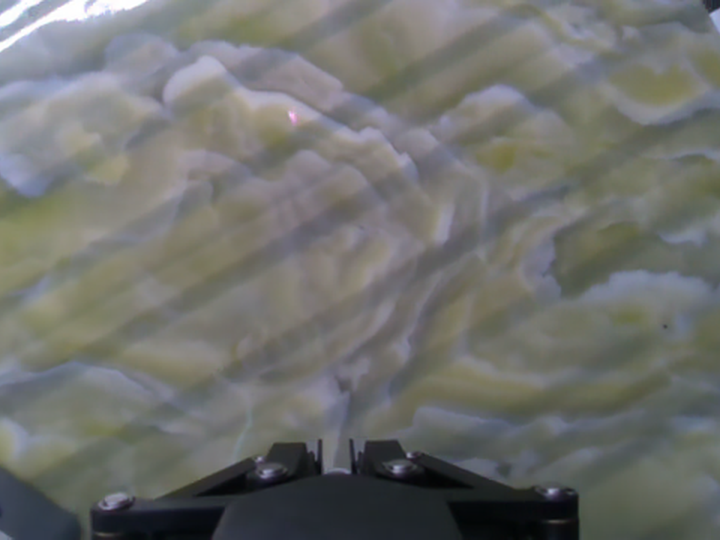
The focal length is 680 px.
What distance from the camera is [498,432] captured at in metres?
0.31

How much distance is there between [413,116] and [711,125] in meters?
0.14

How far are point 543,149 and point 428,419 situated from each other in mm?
134

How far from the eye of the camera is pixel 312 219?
0.31 m

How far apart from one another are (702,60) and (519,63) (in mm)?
85

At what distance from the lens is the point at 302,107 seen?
310 mm

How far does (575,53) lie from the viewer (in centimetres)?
31.5

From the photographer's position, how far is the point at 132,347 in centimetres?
30.4

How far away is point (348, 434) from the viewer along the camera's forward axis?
1.002 feet

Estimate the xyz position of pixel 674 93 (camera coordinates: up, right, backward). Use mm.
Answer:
(81, 145, -315)

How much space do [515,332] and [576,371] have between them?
3.3 centimetres

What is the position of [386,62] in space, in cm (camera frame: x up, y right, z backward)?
(9.6, 1.2, -31.2)

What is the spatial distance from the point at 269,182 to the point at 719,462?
0.24 m

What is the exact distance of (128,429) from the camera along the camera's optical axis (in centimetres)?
30.3

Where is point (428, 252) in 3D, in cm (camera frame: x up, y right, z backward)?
(0.8, 3.1, -30.9)

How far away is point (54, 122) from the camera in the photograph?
307 mm

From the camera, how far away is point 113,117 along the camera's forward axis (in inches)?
12.13

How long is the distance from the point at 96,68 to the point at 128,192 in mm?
59
